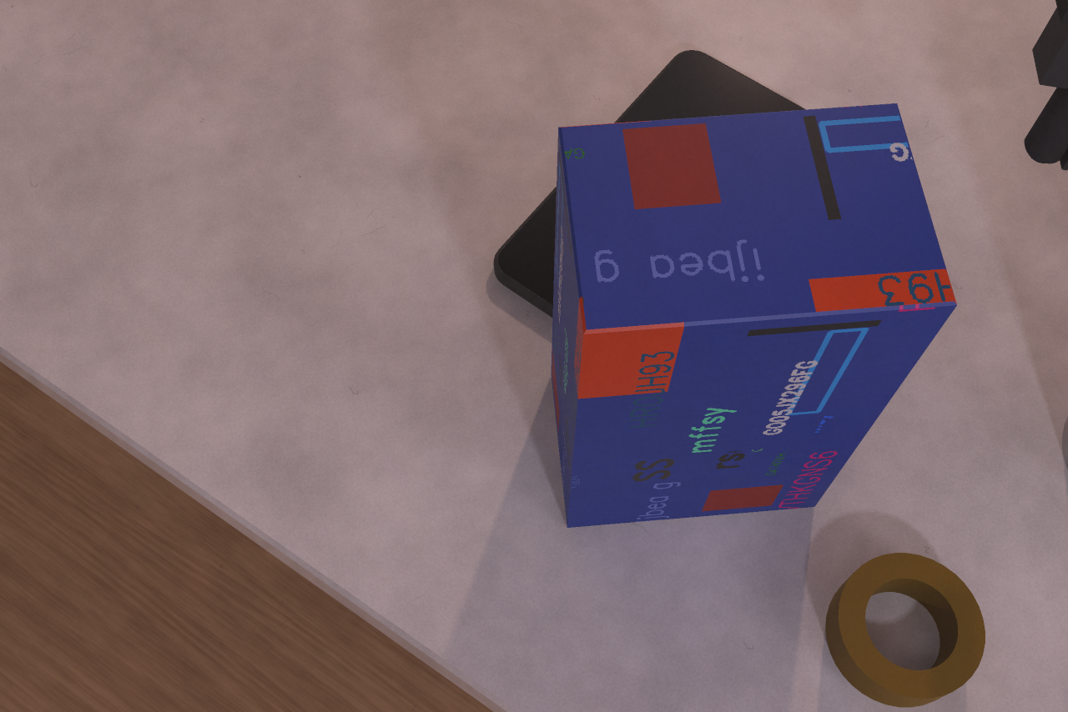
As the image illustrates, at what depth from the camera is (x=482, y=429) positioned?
17.12 inches

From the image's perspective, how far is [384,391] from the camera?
1.451ft

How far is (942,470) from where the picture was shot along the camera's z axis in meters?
0.43

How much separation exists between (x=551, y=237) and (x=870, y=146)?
187mm

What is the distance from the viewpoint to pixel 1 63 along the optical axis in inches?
20.44

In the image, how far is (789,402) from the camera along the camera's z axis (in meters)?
0.33

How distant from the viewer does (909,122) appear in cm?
50.3

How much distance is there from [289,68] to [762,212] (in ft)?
1.00

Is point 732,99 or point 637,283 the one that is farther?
point 732,99

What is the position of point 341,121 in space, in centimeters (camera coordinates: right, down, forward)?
(-8.9, -10.8, 50.4)

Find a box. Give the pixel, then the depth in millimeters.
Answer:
(733,306), 277 millimeters

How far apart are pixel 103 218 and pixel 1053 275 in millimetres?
411

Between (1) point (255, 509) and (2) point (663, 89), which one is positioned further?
(2) point (663, 89)

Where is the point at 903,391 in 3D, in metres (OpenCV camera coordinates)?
(0.149, 0.014, 0.442)

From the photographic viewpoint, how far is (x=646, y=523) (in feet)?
1.37

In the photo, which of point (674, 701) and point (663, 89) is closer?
point (674, 701)

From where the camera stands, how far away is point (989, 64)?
1.700 ft

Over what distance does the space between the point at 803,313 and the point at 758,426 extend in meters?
0.07
